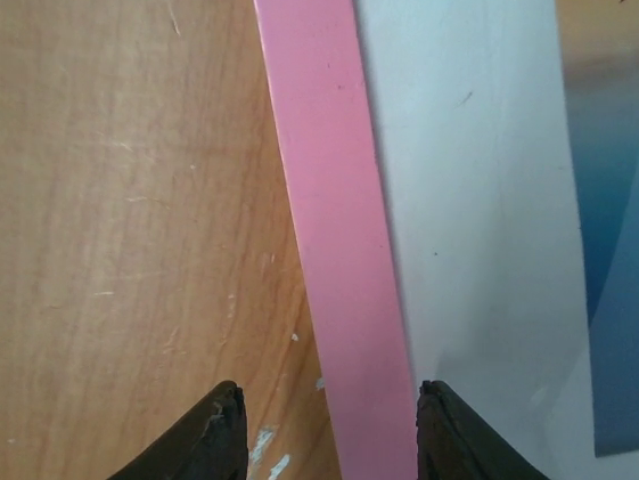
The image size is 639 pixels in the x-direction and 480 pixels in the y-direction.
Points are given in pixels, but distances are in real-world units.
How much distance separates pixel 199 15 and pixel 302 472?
0.13m

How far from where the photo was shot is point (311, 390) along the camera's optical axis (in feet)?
0.41

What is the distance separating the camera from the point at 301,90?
0.11 m

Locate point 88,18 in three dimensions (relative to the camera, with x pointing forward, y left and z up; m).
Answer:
(0.110, 0.057, 0.055)

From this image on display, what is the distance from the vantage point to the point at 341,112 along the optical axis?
116 millimetres

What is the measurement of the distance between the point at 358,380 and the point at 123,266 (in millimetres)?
72

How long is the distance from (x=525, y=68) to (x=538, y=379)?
0.282ft

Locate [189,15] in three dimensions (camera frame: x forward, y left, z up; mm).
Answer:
(111, 32, 56)

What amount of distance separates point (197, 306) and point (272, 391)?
1.26 inches

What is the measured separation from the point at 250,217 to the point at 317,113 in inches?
1.26

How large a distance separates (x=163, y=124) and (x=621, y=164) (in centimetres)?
12.2

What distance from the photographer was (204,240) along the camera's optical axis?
11.9 cm

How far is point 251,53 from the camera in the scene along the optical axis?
112 mm

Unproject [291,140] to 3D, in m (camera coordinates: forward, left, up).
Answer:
(0.116, 0.007, 0.026)

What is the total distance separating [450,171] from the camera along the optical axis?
0.12 m

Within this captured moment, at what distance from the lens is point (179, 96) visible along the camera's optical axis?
113 millimetres

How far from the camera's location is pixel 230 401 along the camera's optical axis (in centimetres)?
8.0

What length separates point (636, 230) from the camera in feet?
0.40
